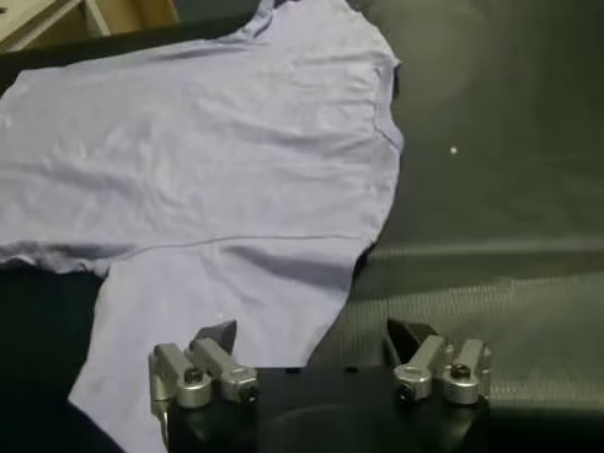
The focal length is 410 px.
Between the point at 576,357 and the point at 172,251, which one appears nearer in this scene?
the point at 576,357

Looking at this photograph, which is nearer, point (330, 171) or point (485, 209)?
point (485, 209)

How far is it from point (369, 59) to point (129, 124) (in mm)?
266

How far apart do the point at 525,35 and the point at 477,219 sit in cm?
29.9

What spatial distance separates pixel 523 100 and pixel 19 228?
48.0 cm

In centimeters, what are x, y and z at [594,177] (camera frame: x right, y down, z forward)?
(21.8, -3.6, 30.5)

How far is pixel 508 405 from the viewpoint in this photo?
209 millimetres

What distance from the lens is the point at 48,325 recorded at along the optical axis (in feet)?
0.97

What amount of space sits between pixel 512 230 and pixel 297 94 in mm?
244

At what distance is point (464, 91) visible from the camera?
409 millimetres

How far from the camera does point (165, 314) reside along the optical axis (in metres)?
0.28

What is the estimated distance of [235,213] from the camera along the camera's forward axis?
32.5 cm

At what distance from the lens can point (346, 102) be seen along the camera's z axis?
1.292ft

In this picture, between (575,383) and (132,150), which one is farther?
(132,150)

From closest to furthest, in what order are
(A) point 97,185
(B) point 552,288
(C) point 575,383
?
(C) point 575,383 → (B) point 552,288 → (A) point 97,185

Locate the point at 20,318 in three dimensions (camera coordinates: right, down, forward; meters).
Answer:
(-0.218, 0.071, 0.305)

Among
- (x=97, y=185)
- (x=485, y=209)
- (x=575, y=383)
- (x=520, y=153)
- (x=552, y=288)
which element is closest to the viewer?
(x=575, y=383)

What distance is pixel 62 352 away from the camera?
278 millimetres

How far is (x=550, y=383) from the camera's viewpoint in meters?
0.21

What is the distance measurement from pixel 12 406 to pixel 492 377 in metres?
0.30

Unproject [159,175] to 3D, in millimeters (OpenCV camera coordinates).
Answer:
(-131, -47, 368)

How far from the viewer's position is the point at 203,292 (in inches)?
11.04

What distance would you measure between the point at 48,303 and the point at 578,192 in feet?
1.34
